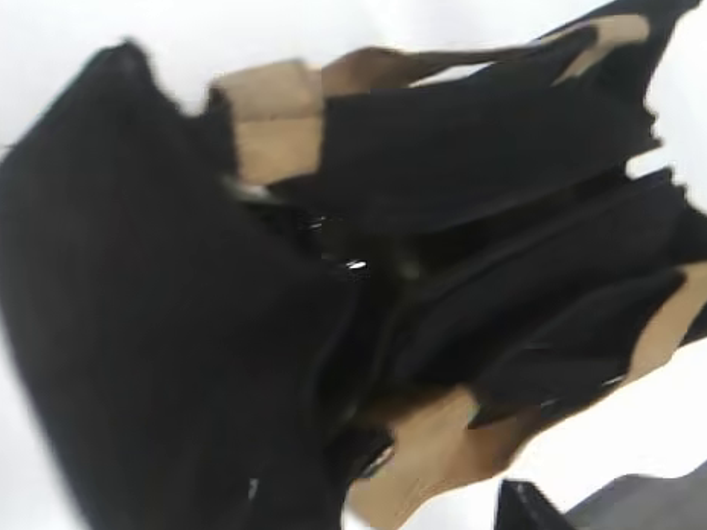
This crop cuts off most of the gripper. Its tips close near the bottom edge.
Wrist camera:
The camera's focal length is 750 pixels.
Looking at the image, is the bag near [174, 328] situated on the gripper's left or right? Left
How far must the jaws travel forward to reach the level of the bag near [174, 328]? [mm] 104 millimeters
